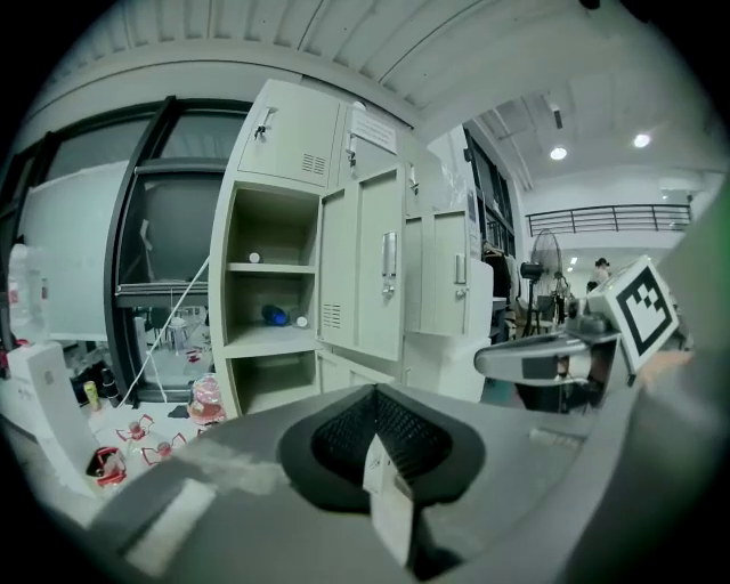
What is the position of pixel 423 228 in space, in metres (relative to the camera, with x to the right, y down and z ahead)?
(0.184, -0.234, 0.555)

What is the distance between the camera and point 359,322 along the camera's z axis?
0.393 metres

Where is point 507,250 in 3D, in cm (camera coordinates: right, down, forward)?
(335.0, -113.8, 349.9)

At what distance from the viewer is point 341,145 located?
467 millimetres

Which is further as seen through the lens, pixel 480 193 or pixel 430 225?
pixel 480 193

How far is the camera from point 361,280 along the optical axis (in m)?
0.390

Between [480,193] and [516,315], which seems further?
[480,193]

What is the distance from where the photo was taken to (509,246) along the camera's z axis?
3620 mm

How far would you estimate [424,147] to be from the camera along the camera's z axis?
698mm

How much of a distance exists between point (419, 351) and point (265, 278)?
75.6 centimetres

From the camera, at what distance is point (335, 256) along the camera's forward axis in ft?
1.409

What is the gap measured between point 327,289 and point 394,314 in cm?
20.4

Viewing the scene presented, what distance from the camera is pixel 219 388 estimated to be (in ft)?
1.058

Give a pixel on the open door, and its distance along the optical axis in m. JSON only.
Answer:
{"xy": [375, 274], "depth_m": 0.369}

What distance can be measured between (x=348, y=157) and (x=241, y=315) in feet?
2.505

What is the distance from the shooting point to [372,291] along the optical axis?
0.373 m

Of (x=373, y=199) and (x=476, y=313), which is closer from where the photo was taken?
(x=373, y=199)

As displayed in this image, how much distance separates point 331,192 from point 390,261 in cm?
27.9
